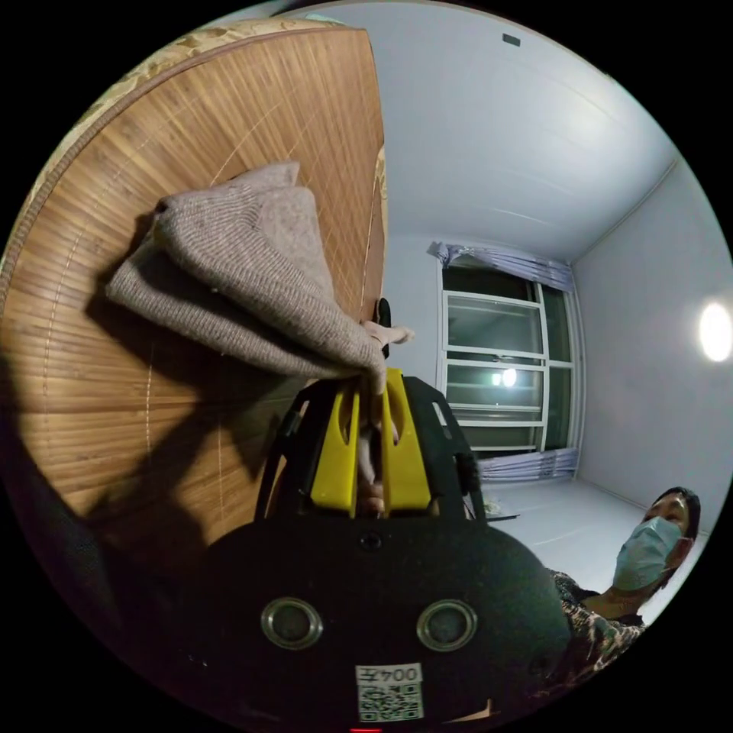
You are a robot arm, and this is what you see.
**How much farther off is the point at 422,260 than the point at 509,494? [m] Round it.**
0.6

**Could you estimate how far the point at 496,244 is from the camera? [m] Round it.**
2.5

**Please determine how far apart the point at 460,399 and the point at 422,260 are. [m] Round it.**
1.9

**Guess how far the point at 460,399 is from the lens. [m] Round it.**
2.6

**distance camera the point at 547,259
[m] Round it.**
2.4

